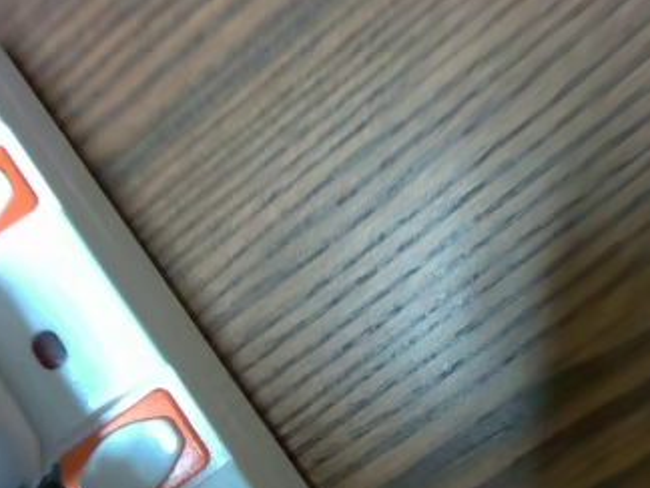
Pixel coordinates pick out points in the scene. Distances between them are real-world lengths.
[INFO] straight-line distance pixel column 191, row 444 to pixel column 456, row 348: 4.9 cm.
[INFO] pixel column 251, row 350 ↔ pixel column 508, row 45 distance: 7.5 cm.
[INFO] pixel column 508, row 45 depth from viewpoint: 11.7 cm.
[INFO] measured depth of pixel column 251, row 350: 13.0 cm.
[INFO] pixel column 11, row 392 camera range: 11.3 cm.
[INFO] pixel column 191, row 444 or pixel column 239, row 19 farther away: Pixel column 239, row 19.
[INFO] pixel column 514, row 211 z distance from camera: 11.5 cm.
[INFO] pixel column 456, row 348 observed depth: 11.7 cm.
